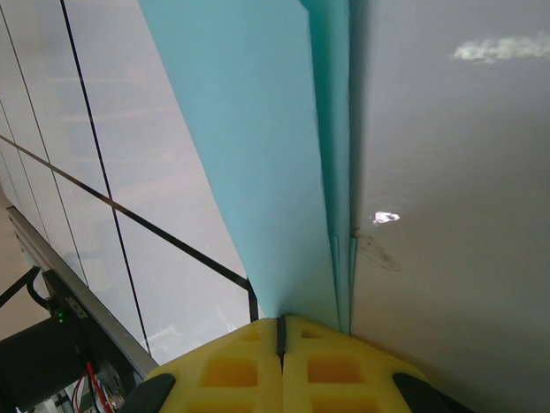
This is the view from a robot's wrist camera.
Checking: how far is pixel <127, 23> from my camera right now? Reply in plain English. Looks like 10.5cm.
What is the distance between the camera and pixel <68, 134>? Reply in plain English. Close to 18.3cm.
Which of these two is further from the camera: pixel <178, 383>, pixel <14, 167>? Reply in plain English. Pixel <14, 167> is more distant.
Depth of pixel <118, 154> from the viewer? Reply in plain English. Depth: 14.3cm.
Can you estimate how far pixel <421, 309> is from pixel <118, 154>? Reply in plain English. My estimate is 12.7cm.
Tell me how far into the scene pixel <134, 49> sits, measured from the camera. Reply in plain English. I'd estimate 10.7cm.
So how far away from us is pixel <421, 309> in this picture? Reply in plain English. Looks like 6.4cm.
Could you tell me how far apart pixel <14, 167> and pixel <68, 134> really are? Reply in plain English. I'd say 22.0cm.
